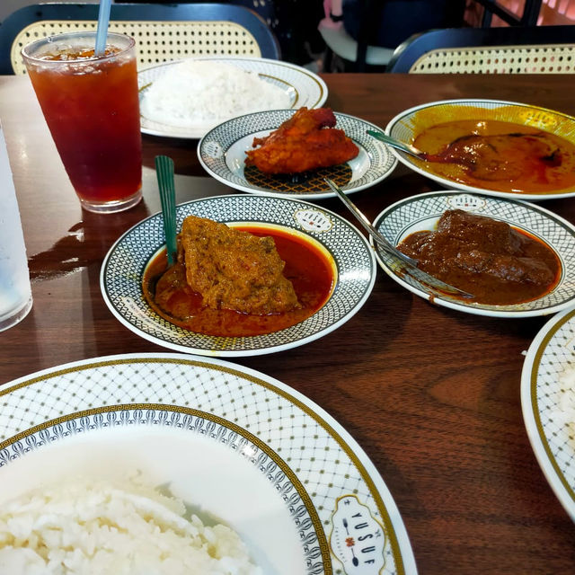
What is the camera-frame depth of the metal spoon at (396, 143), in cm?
60.1
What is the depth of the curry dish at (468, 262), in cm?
44.9
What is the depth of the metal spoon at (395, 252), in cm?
44.4
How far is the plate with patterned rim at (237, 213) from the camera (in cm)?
43.1
